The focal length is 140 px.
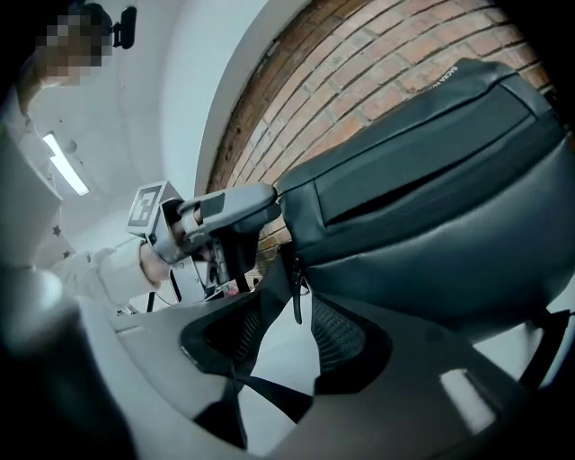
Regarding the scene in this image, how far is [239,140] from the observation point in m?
0.54

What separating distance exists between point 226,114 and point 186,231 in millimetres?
599

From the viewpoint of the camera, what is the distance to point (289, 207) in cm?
15.3

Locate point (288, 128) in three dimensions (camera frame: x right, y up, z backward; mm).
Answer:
(4, 321, -380)

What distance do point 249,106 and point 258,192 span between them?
55.2cm

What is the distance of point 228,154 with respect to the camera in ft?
2.08

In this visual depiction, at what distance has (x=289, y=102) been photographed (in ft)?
1.09

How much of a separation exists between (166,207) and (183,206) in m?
0.02

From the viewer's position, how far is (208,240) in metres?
0.15

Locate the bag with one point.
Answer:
(431, 207)

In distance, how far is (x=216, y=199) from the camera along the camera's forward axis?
0.413 feet

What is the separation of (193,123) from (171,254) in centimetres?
73.0

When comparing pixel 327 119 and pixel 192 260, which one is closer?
pixel 192 260

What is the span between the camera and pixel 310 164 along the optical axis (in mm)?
143

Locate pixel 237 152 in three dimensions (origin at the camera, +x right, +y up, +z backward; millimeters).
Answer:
(-242, 369, -584)

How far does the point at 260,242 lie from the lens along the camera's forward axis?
30.23 inches

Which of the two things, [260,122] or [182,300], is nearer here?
[182,300]

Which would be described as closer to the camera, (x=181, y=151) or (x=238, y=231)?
(x=238, y=231)
